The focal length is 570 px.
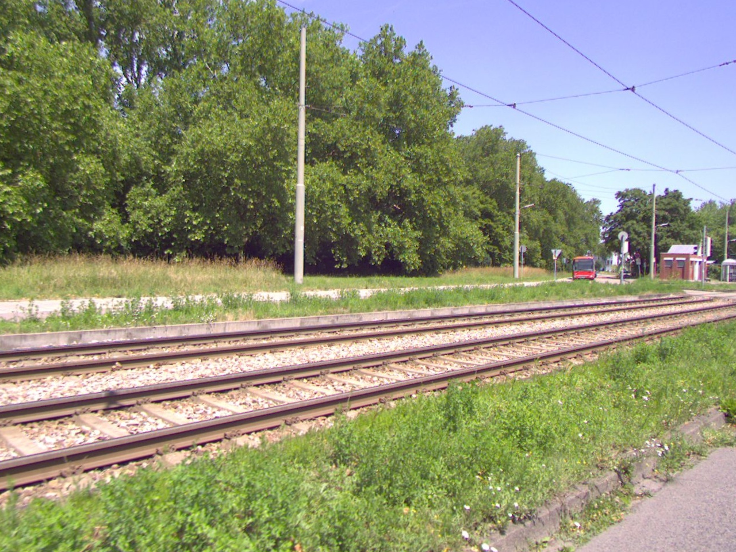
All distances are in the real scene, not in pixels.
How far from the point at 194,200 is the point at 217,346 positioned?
106ft

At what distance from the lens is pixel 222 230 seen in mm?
39614

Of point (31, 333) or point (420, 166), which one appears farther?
point (420, 166)

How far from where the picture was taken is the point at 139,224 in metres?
37.5

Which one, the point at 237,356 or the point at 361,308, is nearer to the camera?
the point at 237,356

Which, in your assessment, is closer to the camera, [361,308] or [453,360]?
[453,360]

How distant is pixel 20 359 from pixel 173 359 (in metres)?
2.09

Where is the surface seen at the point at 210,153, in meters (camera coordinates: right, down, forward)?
(-10.39, -7.78, 36.73)

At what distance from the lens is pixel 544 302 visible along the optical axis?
2143 centimetres

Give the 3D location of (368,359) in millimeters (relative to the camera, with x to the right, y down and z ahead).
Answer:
(-7, 1139, 8200)

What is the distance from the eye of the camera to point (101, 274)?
1557 centimetres

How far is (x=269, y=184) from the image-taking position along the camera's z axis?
36.1m

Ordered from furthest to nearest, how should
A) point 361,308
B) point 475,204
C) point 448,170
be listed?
point 475,204, point 448,170, point 361,308

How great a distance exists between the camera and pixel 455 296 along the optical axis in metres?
18.6

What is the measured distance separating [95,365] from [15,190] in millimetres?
18145

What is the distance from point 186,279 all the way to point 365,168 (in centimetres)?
2497

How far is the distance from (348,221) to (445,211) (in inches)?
529

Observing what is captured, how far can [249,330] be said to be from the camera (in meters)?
10.2

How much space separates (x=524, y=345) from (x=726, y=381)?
4372mm

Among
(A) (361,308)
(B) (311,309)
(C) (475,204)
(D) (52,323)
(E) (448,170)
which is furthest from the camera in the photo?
(C) (475,204)

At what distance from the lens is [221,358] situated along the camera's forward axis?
26.0 feet

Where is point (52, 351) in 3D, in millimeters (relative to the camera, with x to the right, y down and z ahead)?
(-4463, 1037, 7617)

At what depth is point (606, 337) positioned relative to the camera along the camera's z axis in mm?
12786
